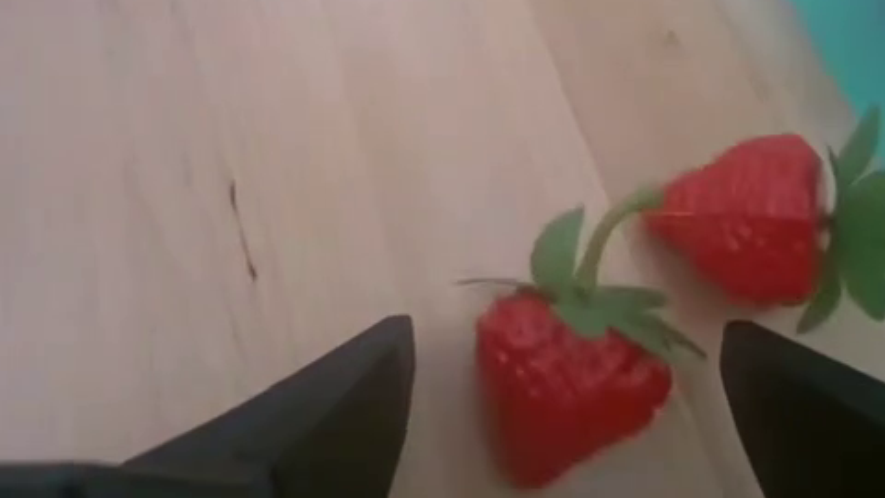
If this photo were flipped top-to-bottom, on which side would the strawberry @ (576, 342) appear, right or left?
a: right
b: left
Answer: a
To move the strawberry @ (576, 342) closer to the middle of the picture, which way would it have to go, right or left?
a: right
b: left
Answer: b
